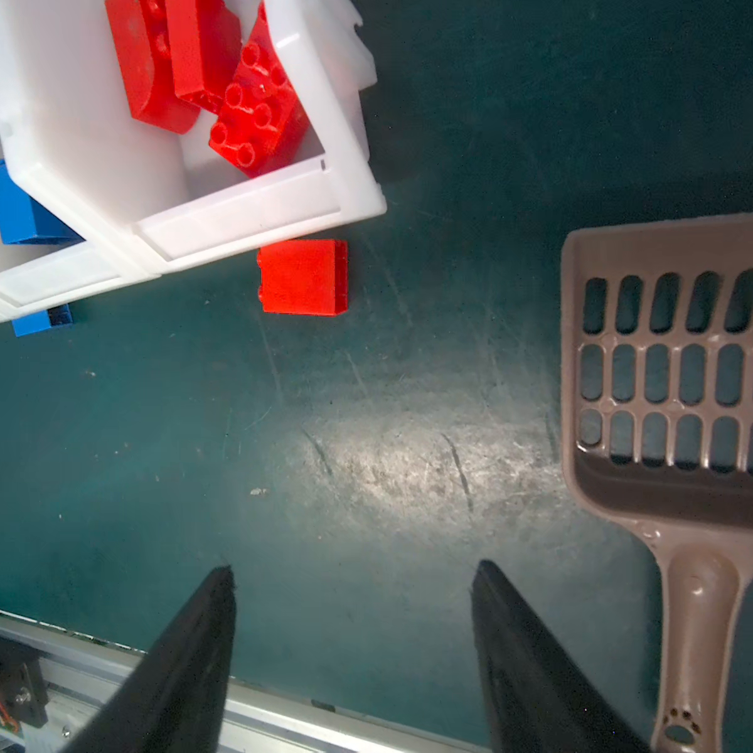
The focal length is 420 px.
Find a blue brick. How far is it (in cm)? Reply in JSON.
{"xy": [29, 223], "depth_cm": 23.1}
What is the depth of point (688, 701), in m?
0.16
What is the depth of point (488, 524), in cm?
19.6
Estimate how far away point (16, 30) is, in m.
0.15
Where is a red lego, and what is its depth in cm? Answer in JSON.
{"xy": [305, 268], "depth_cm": 19.3}
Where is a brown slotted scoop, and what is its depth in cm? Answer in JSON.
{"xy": [745, 327], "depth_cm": 14.6}
